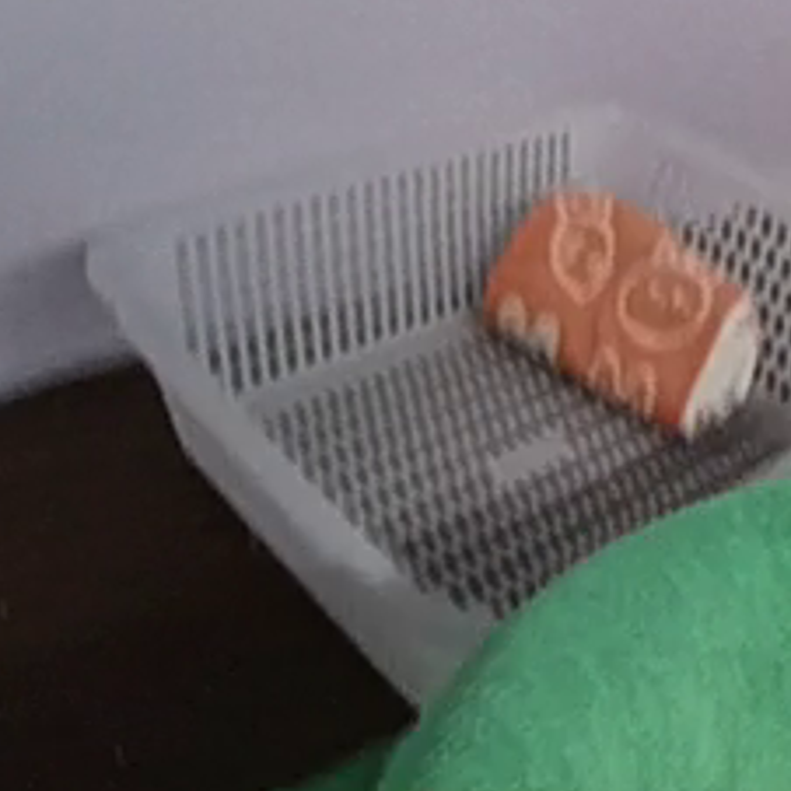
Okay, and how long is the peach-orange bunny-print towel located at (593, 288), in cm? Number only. 14.2
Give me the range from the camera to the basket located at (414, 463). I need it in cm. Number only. 54.8
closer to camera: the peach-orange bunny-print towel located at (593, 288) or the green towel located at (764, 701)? green towel
